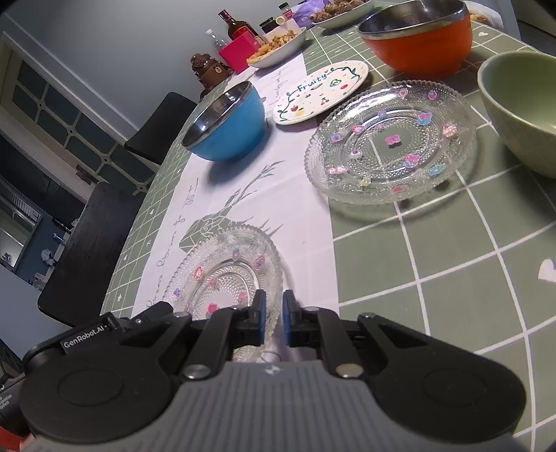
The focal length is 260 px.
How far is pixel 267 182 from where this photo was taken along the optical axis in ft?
0.882

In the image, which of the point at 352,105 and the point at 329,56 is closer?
the point at 352,105

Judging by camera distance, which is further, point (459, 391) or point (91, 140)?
point (91, 140)

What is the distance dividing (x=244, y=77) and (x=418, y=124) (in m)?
0.697

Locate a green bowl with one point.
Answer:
(521, 115)

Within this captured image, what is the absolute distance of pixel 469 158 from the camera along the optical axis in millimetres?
134

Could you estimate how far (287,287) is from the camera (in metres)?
0.178

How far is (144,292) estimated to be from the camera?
0.320 metres

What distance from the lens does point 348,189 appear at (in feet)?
0.619

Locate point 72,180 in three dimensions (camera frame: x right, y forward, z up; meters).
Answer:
(-1.575, 1.556, 0.422)

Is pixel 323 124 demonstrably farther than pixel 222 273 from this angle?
Yes

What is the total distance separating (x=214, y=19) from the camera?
78.2 cm

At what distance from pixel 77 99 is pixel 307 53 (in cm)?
132.1

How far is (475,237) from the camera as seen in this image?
0.113m

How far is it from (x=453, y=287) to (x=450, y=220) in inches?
1.63

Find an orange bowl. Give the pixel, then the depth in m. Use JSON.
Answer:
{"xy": [417, 45], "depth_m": 0.152}

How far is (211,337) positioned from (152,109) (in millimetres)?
1395

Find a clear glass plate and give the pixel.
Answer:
(226, 275)

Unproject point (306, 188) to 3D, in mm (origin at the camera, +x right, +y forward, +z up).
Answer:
(28, 224, 40)

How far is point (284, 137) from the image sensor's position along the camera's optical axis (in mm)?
304
